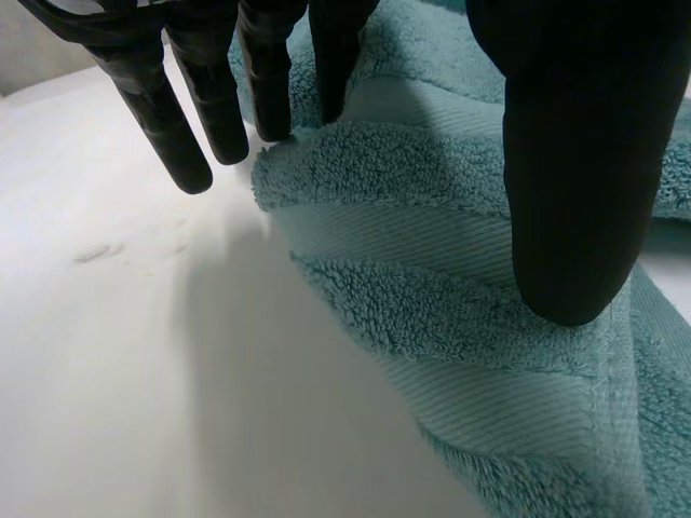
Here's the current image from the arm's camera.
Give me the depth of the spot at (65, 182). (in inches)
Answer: 11.4 inches
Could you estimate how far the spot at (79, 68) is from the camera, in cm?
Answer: 65.1 centimetres
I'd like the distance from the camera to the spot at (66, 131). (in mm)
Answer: 393 millimetres
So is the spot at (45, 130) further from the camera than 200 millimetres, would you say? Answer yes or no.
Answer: yes
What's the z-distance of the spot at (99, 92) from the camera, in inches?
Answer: 19.3 inches
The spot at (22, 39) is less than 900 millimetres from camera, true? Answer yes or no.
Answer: yes
